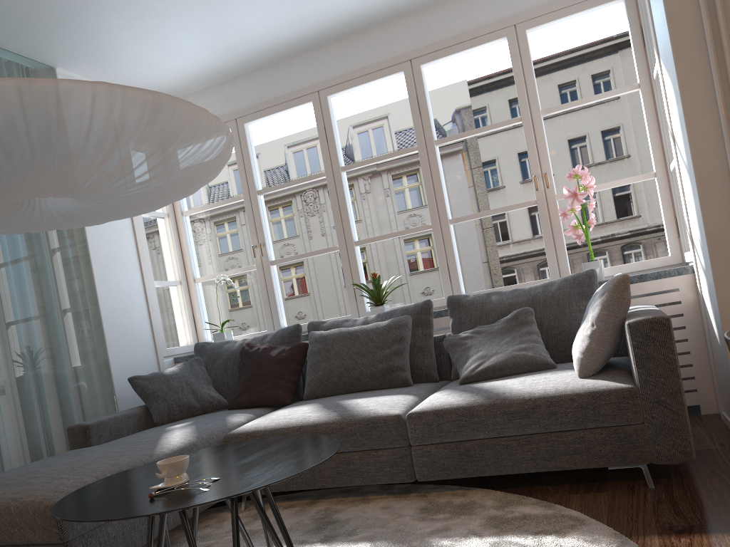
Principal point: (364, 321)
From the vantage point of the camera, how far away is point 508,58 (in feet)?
85.6

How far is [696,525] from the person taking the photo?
201 centimetres

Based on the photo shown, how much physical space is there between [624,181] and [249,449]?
2838 mm

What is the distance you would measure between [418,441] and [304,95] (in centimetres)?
283

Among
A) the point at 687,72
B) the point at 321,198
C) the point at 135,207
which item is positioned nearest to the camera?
the point at 135,207

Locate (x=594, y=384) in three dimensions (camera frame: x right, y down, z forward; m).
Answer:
(0.92, 0.26, 2.51)

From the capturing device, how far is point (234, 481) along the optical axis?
5.56 ft

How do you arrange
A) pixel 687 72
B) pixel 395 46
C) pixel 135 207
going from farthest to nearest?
1. pixel 395 46
2. pixel 687 72
3. pixel 135 207

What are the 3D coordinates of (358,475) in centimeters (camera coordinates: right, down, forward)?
(-3, 70, 284)

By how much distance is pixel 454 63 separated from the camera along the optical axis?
27.1m

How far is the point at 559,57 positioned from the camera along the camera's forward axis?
53.7m

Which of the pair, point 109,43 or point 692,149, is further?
point 109,43

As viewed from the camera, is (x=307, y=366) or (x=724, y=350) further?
(x=307, y=366)

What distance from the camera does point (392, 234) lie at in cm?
431

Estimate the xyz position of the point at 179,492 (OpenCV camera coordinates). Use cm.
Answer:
(-49, 46, 168)

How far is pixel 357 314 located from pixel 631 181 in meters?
1.94

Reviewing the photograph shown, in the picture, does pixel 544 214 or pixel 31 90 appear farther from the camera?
pixel 544 214

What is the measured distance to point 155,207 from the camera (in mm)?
2707

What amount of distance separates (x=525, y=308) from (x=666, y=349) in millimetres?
992

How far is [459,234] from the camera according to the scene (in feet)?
193

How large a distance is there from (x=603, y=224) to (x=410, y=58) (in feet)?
177

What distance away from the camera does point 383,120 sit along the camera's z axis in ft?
198

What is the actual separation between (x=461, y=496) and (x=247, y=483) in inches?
53.0
